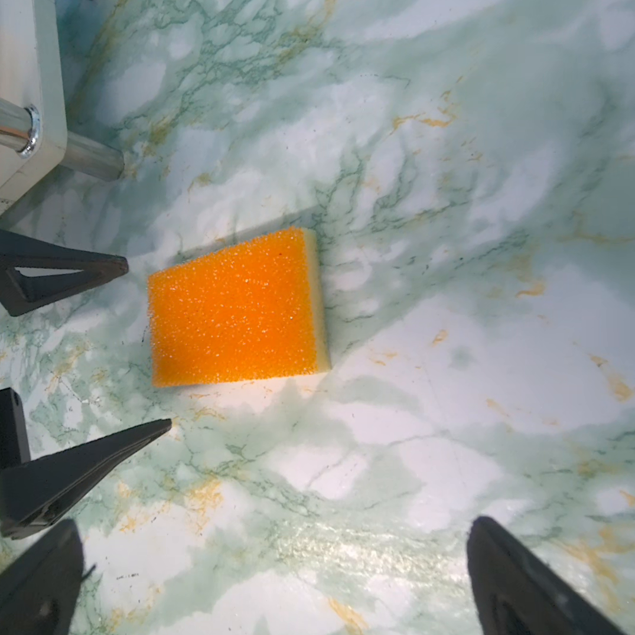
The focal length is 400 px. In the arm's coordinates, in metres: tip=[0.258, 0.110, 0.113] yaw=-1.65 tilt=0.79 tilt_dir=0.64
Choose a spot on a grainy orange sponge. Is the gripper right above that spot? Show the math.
Grainy orange sponge: pixel (235, 306)
Where the gripper would land: (395, 449)
Error right in the image ≈ -0.076 m
Error up in the image ≈ 0.064 m
Image right, in the arm's axes = (cos(yaw), sin(yaw)) = (cos(-1.65), sin(-1.65)) = (-0.079, -0.997)
Image up, in the arm's axes = (-sin(yaw), cos(yaw)) = (0.997, -0.079)
Move = error right × image right + error up × image up = -0.076 × (-0.079, -0.997) + 0.064 × (0.997, -0.079) = (0.070, 0.071) m
Target = tip + move = (0.258, 0.110) + (0.070, 0.071) = (0.328, 0.181) m
Length of the move = √(0.070² + 0.071²) = 0.100 m
Lined up (within 0.02 m)? 0.100 ≥ 0.02, so no
